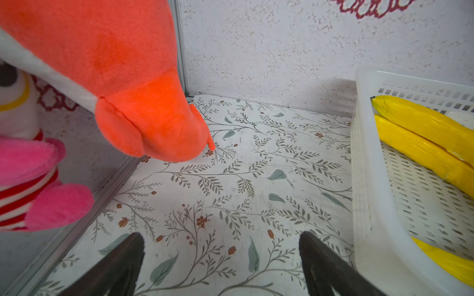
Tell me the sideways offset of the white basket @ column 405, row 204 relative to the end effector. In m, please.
right by 0.235m

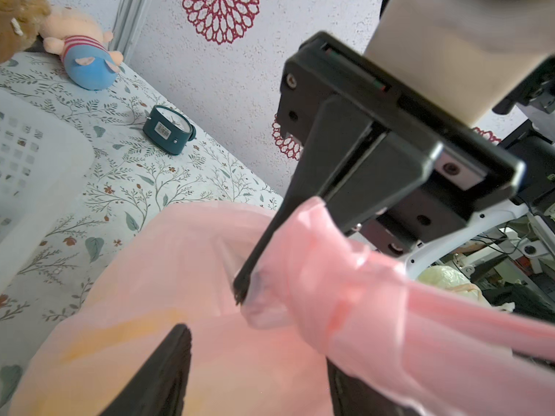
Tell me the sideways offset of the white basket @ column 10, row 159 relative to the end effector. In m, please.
left by 0.246m

